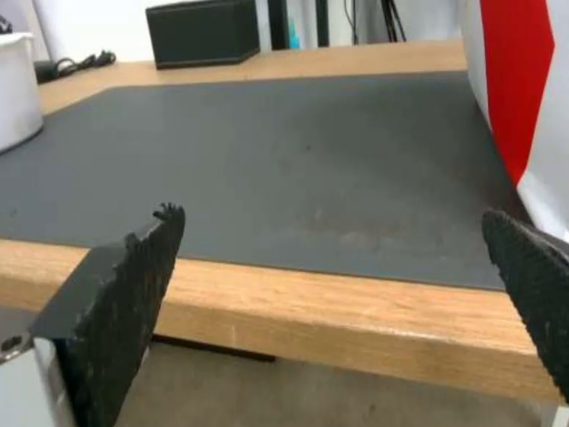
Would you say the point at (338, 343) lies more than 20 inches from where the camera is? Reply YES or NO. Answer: NO
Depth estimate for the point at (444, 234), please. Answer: Close to 23.6 centimeters.
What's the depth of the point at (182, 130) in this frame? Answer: Estimated at 45.9 centimeters.
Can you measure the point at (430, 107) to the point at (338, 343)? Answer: The distance is about 28.1 centimeters.
